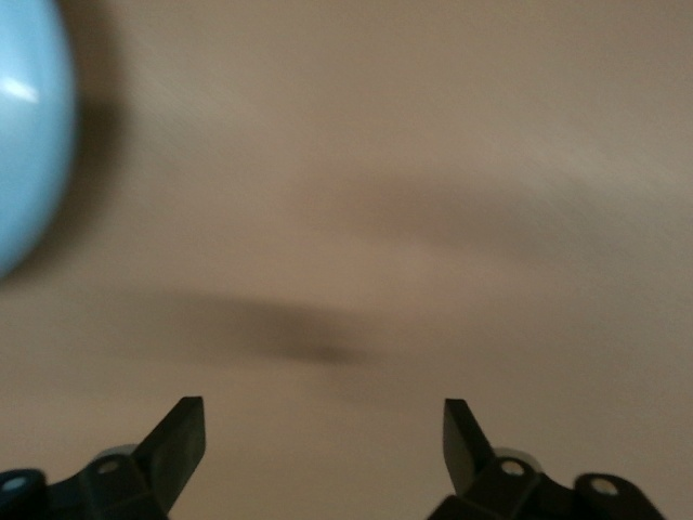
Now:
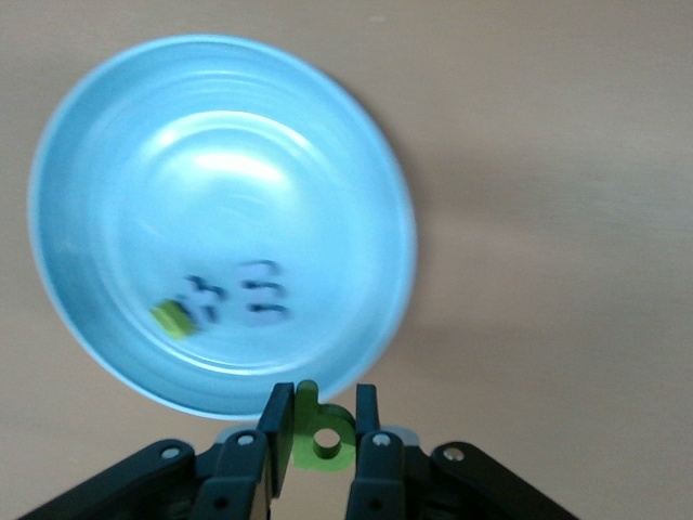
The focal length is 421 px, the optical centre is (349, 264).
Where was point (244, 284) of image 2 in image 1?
out of view
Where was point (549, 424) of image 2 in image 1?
[309, 296]
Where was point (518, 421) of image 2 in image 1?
[271, 296]
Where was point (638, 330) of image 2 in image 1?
[390, 164]
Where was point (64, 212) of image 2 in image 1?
out of view
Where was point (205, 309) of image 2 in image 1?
out of view
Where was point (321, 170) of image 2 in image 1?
out of view
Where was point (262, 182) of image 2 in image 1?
out of view
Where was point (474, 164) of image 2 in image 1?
out of view
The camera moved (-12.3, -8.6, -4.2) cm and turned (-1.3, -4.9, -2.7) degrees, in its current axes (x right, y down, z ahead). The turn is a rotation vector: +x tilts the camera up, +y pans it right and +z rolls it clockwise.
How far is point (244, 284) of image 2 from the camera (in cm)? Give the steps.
Match in image 1: out of view, so can't triangulate
Depth by eye ≈ 24.0 cm
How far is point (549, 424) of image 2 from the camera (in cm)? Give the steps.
Match in image 1: (309, 296)
Lens distortion: small
Corrected for the turn = (309, 296) rotated by (1.3, 4.9, 2.7) degrees = (344, 285)
Parallax in x = 344 − 549 = -205 px
Pixels from centre = 344 − 349 = -5 px
Depth = (focal length × move right − pixels from centre × move ahead) / parallax = (421 × (-12.3) − (-5) × (-4.2)) / (-205) = (-5178.3 − 21) / (-205) = -5199.3 / (-205) = 25.4 cm
